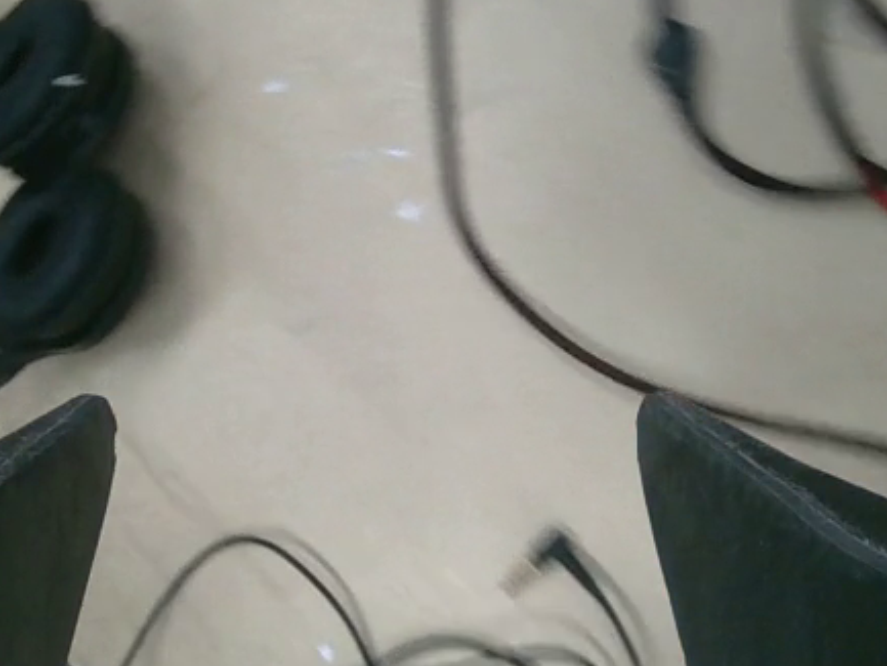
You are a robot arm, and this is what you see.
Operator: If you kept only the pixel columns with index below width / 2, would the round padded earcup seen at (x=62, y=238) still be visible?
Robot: Yes.
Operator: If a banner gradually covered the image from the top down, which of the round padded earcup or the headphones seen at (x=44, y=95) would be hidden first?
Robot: The headphones.
